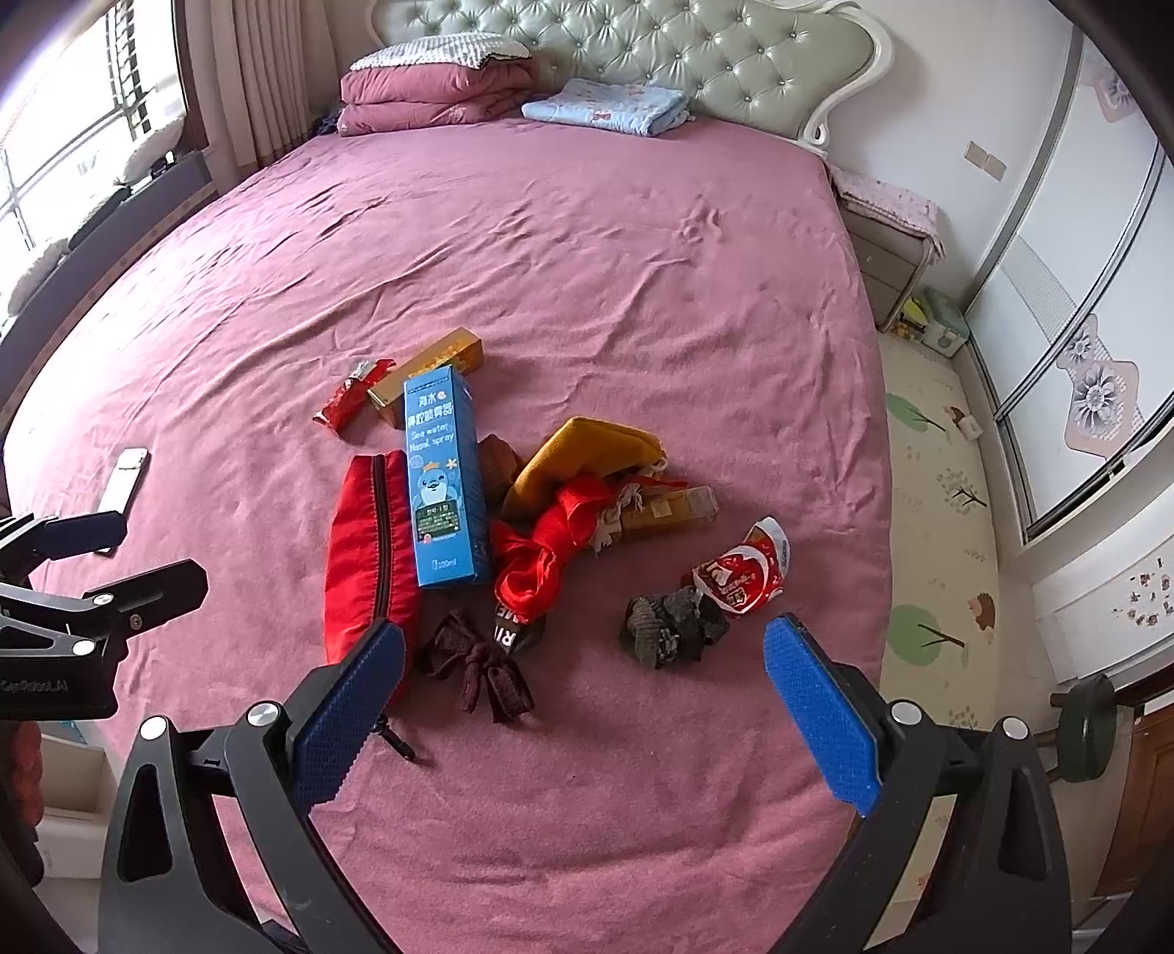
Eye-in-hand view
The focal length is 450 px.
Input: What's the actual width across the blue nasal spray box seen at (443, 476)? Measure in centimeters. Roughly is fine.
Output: about 6 cm
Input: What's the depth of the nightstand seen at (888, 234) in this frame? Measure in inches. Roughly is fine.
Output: about 44 in
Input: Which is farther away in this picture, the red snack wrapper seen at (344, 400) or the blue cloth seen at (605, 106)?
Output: the blue cloth
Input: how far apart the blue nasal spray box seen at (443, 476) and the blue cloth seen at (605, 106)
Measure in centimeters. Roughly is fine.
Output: about 143 cm
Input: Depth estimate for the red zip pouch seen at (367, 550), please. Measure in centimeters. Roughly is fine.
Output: about 32 cm
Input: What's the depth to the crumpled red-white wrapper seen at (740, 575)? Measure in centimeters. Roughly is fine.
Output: about 34 cm
